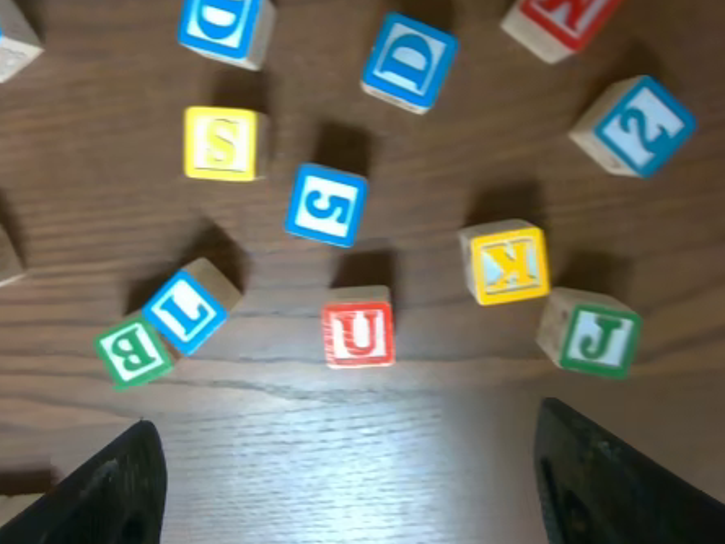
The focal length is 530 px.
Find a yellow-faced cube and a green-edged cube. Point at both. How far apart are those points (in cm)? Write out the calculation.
Yellow-faced cube: at (224, 129), depth ≈ 22.4 cm
Green-edged cube: at (588, 336), depth ≈ 22.8 cm
Offset in the image plane ≈ 18.0 cm
Depth offset = 22.8 - 22.4 = 0.4 cm
Distance = sqrt(offset in the image plane^2 + depth offset^2) = sqrt(18.0^2 + 0.4^2) = 18.0 cm
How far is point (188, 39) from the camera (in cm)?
21.8
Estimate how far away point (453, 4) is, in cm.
23.5
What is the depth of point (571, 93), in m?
0.238
